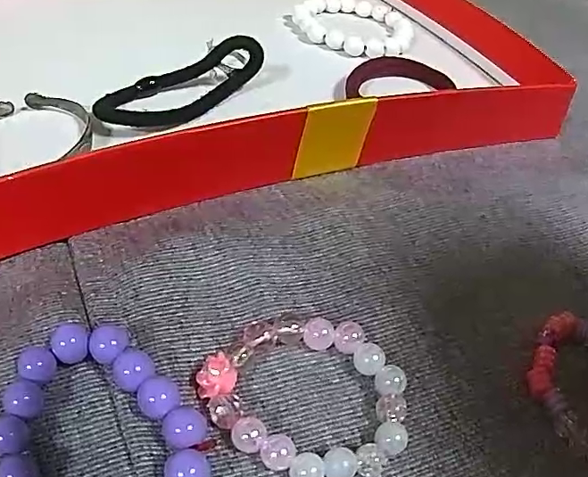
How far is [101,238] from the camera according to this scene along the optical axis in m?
0.156

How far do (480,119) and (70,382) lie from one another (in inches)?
6.82

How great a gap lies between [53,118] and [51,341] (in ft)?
0.359

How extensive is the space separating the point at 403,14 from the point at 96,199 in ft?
0.784

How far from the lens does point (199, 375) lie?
4.81 inches

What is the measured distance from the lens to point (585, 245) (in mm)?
184

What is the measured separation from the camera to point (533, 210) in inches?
7.56

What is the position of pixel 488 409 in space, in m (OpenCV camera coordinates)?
(0.052, 0.041, 0.131)

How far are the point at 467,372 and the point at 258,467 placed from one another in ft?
0.203

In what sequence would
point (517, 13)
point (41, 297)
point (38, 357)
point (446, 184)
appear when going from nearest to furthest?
point (38, 357), point (41, 297), point (446, 184), point (517, 13)

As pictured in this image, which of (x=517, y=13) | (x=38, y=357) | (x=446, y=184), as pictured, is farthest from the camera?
(x=517, y=13)

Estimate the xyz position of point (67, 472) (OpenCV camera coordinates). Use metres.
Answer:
(-0.049, 0.051, 0.104)

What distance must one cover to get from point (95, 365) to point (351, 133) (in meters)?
0.109

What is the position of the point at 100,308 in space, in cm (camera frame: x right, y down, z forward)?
(-5.0, 1.8, 13.5)

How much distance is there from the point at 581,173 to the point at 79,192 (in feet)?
0.664

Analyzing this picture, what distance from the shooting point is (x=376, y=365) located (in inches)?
5.14

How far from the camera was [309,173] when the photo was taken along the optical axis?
0.183m

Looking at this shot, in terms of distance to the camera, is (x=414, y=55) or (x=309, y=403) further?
(x=414, y=55)

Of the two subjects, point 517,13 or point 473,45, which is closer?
point 473,45

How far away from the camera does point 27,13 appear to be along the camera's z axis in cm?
27.7

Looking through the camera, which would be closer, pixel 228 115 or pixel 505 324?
pixel 505 324

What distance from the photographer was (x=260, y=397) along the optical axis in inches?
4.89

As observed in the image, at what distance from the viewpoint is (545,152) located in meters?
0.225
